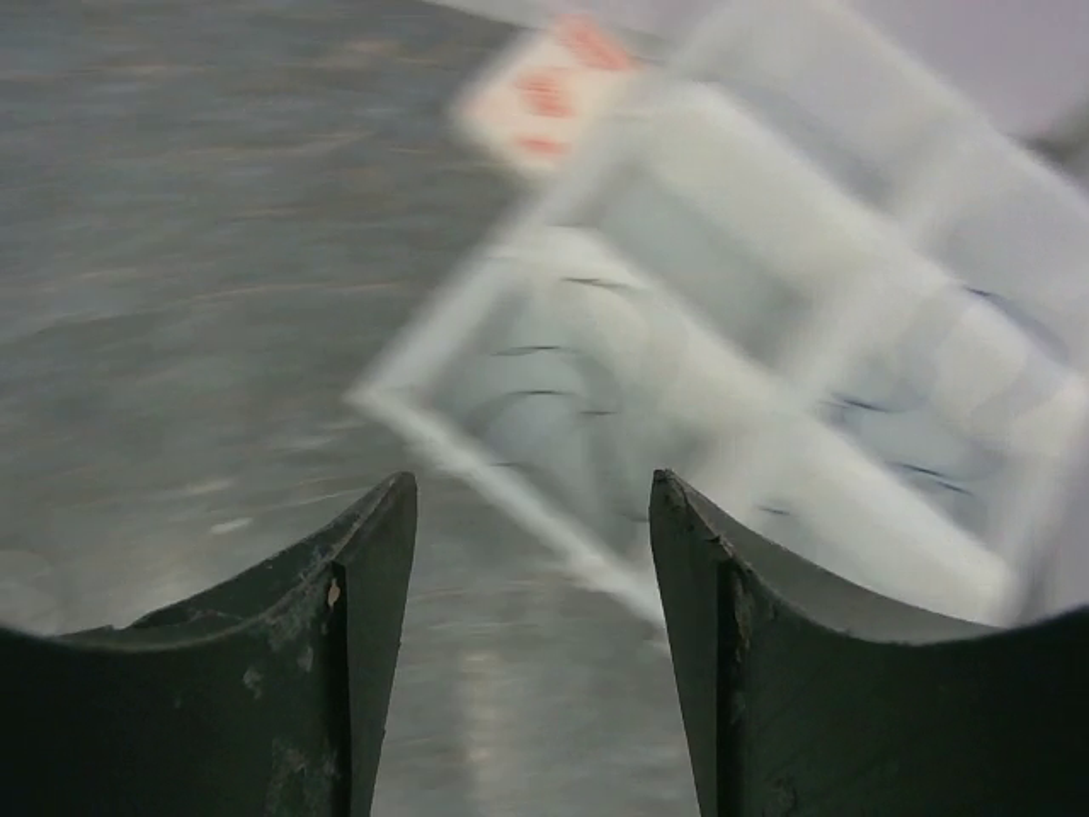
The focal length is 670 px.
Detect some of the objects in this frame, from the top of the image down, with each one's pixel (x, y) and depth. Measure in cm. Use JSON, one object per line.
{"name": "white and red card", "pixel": [543, 94], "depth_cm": 40.1}
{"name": "white compartment tray", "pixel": [695, 295], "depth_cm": 41.7}

